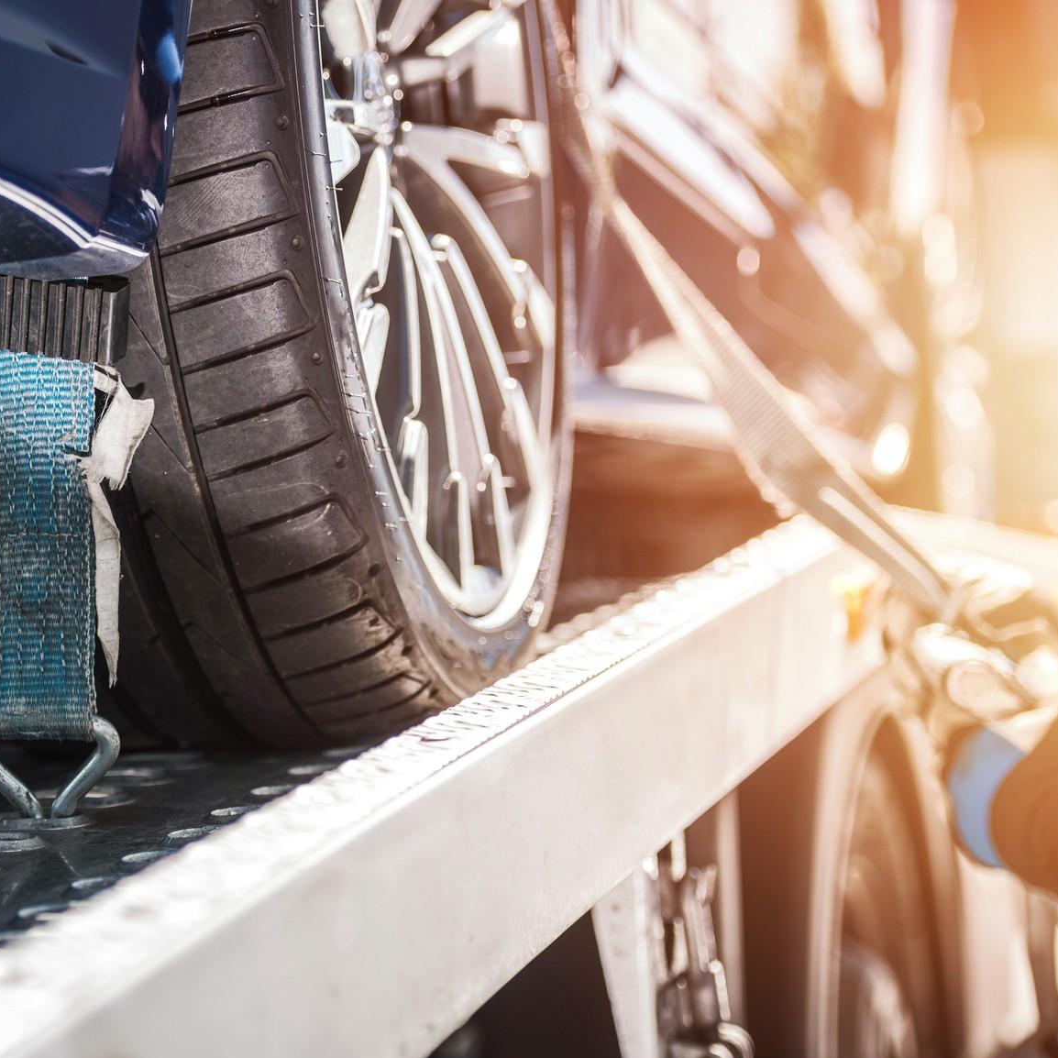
The distance from the camera to the black glove located at <1041, 780> is 1117mm.
The range from the camera to the metal loop is 894mm.
